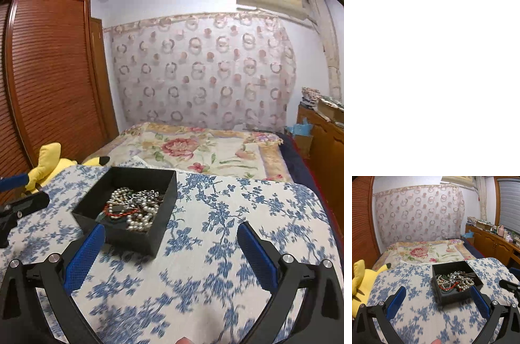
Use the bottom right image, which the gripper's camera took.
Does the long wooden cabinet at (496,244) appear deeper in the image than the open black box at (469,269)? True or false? true
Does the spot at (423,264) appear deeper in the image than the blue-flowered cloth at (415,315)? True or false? true
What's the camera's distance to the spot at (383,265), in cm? around 54.3cm
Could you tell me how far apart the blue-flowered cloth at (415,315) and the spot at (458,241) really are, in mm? around 1397mm
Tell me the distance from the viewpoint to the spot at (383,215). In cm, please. around 143.0cm
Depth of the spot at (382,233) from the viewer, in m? around 1.671m
